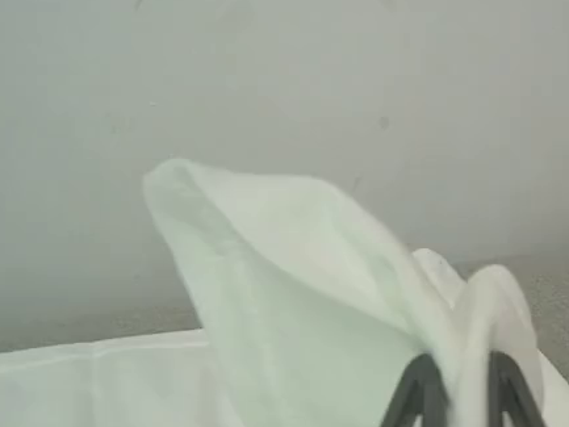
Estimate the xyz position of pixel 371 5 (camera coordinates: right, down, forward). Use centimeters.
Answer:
(5.7, -13.7, 44.5)

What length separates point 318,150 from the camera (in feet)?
1.636

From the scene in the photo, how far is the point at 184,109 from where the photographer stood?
1.526 ft

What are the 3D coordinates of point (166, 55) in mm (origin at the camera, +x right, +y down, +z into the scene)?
(-68, -95, 444)

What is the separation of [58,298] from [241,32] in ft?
0.778

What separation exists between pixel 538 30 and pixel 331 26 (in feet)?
0.518

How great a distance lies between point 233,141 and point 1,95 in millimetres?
132

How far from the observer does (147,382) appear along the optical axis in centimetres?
32.1

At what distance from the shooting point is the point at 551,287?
0.376 m

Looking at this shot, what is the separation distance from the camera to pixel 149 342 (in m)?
0.348

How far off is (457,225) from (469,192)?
0.035m

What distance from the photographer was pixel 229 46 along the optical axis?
44.6 centimetres

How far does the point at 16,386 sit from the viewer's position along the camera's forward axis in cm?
32.6

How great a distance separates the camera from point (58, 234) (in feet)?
1.647

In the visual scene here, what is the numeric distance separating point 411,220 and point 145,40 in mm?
242

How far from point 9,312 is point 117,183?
0.127m

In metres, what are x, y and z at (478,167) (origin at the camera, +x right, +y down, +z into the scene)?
(0.159, -0.041, 0.535)

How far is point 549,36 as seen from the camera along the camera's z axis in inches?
18.80
